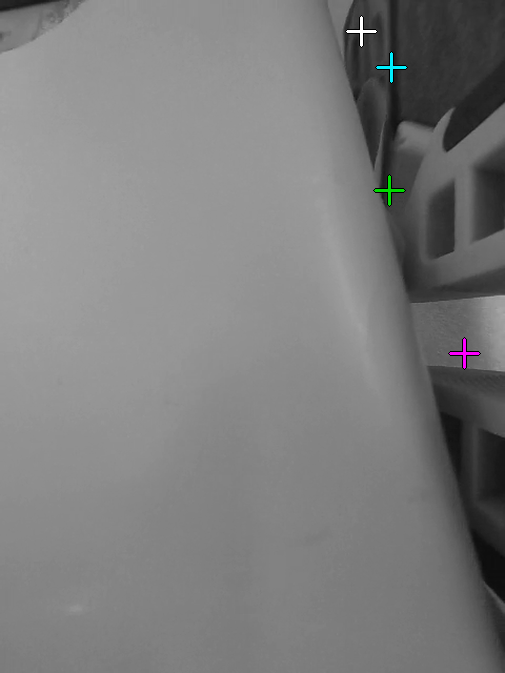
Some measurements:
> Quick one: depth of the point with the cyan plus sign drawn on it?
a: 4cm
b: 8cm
b: 8cm
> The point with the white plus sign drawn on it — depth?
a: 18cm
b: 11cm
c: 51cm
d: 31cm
b: 11cm
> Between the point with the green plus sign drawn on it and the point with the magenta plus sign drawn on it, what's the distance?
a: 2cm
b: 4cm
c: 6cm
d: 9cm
c: 6cm
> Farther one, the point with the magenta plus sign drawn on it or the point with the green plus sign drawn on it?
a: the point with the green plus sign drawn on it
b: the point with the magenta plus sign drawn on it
b: the point with the magenta plus sign drawn on it
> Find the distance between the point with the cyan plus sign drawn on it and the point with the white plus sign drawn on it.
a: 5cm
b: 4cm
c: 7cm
b: 4cm
